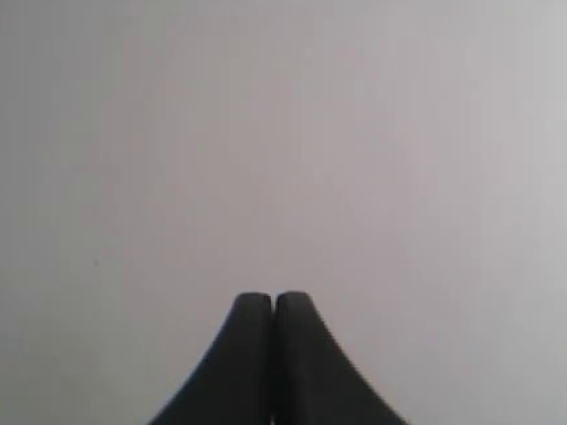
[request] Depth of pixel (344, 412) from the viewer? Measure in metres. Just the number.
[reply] 0.080
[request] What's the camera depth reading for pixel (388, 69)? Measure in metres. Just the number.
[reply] 0.638
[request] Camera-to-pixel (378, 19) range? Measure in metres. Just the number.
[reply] 0.629
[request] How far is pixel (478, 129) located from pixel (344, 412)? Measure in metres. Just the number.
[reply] 0.606
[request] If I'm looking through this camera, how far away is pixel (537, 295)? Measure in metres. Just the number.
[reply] 0.680
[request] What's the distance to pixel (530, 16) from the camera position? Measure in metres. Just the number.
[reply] 0.621
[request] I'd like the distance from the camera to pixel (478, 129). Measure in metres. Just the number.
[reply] 0.647
